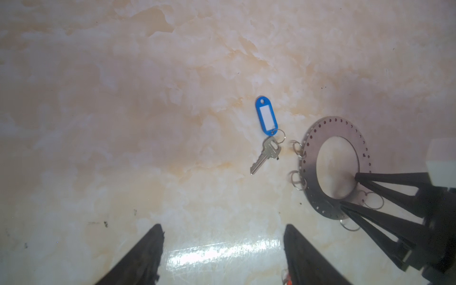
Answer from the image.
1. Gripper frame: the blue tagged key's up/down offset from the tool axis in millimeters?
up by 30 mm
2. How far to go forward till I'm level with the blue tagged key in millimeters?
136 mm
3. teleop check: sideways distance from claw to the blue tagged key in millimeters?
right by 58 mm
